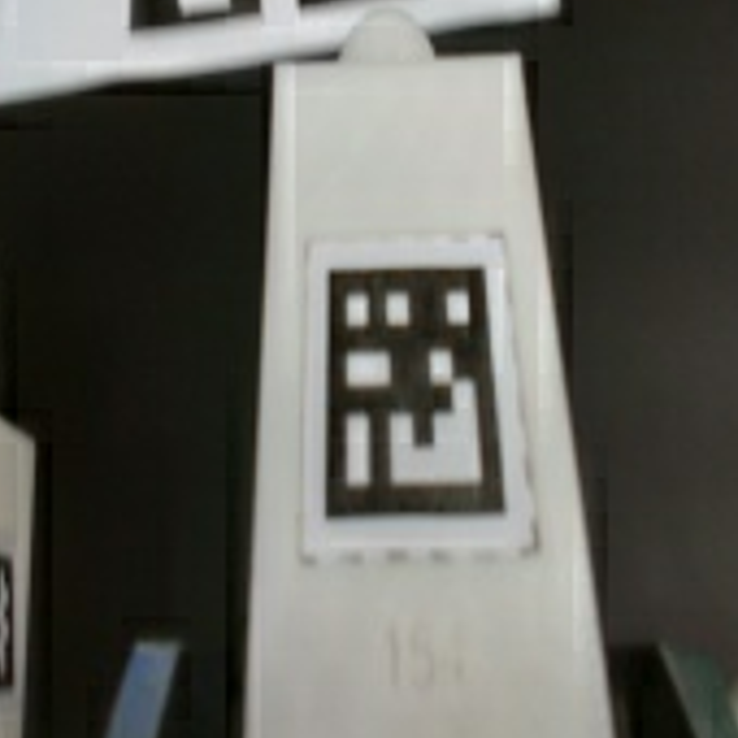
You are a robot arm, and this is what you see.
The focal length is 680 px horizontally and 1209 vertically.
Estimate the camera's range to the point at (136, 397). 21.1cm
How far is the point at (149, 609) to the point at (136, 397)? 3.9cm
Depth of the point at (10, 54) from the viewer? 24.9cm
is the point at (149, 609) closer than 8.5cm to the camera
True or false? false
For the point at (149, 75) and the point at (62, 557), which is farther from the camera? the point at (149, 75)
